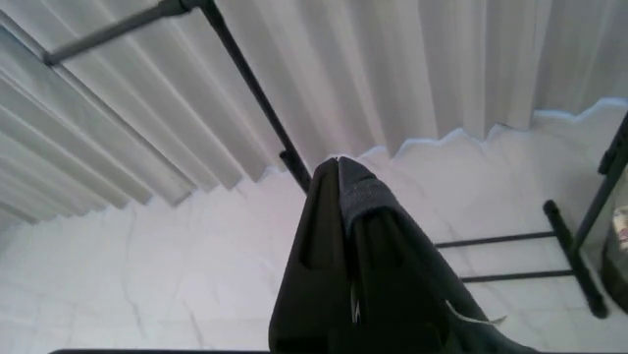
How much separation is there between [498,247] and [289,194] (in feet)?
3.224

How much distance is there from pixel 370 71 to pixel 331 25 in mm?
240

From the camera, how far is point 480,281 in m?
1.121

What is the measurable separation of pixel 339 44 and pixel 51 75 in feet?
4.154

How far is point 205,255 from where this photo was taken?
1659 mm

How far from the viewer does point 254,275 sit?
1479mm

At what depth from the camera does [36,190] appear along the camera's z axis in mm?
2049

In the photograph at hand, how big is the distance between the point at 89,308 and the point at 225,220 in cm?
87.4

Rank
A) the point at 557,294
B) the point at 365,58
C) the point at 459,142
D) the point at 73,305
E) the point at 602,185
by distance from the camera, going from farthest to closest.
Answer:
the point at 73,305, the point at 459,142, the point at 365,58, the point at 557,294, the point at 602,185

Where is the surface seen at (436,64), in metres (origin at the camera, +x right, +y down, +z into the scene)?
(0.486, -0.450, 1.251)

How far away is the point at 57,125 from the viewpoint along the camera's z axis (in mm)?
1595

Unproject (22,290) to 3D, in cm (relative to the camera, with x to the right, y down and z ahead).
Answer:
(-185.9, 71.3, 201.5)

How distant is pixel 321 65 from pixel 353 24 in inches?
8.35

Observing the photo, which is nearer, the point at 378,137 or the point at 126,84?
the point at 126,84

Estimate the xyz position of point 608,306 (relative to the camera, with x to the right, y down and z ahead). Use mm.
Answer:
(893, 384, 957)

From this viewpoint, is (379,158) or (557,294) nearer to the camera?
(557,294)

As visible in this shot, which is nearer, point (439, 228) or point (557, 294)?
point (557, 294)

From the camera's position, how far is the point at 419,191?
144.0 centimetres

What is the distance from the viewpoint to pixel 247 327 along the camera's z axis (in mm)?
1331

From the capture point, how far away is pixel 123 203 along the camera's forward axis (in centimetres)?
212.6

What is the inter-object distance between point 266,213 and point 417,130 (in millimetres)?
873

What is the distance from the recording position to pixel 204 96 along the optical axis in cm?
145.0

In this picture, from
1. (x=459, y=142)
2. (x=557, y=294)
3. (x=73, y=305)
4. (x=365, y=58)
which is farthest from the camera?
(x=73, y=305)
